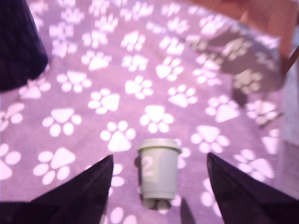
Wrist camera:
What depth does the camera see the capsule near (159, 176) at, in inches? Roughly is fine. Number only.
5
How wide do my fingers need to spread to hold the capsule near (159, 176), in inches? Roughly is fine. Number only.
1
